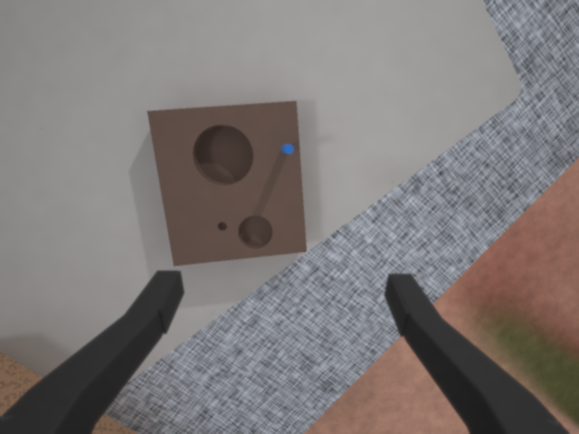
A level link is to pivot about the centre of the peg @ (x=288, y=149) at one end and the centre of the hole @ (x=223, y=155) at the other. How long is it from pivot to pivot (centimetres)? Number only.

5.0

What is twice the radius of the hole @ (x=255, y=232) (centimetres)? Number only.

2.9

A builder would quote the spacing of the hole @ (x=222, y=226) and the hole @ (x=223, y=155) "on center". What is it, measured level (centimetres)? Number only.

5.9

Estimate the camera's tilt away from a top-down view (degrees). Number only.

14

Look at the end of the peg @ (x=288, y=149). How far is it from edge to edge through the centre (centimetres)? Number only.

0.7

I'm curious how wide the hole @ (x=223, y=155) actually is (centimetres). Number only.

4.8

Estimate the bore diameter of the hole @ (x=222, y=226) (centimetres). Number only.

0.8

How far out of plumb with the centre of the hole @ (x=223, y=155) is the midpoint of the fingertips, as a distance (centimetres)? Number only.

5.7

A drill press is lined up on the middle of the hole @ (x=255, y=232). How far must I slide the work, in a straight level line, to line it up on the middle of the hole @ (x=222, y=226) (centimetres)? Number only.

2.8

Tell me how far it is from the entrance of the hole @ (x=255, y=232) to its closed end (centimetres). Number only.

0.9

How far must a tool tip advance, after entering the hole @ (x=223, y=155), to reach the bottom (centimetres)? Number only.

1.6

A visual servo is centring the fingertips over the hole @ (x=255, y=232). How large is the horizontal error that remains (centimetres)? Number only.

2.4

